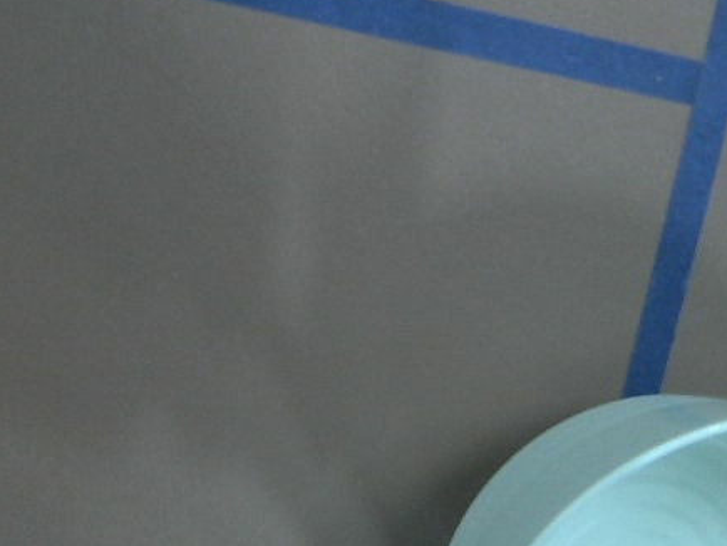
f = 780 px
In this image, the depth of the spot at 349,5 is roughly 6.3 inches.
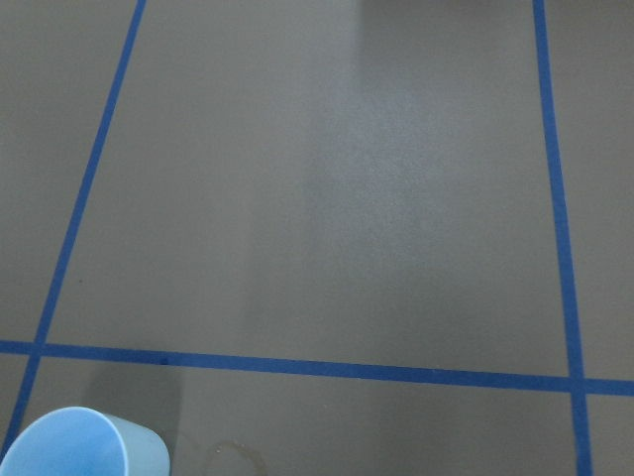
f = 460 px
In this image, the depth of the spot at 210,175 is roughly 15.6 inches.
